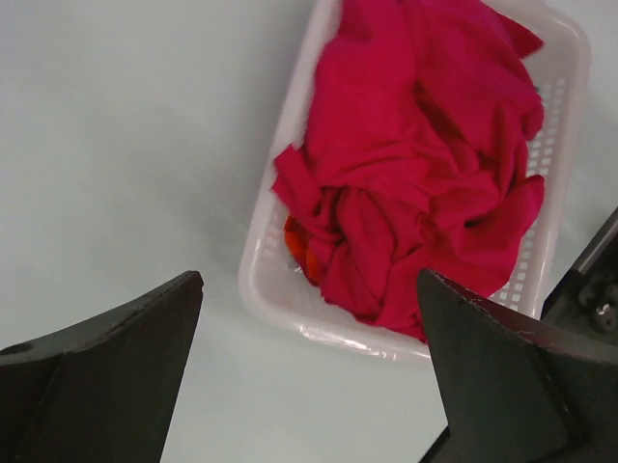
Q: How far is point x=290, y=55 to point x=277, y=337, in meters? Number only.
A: 0.304
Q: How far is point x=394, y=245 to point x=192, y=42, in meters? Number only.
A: 0.294
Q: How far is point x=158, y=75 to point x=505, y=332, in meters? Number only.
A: 0.403
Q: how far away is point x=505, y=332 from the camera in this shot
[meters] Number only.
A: 0.085
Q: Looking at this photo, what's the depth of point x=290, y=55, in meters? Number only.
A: 0.413
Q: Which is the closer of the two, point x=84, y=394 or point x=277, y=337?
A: point x=84, y=394
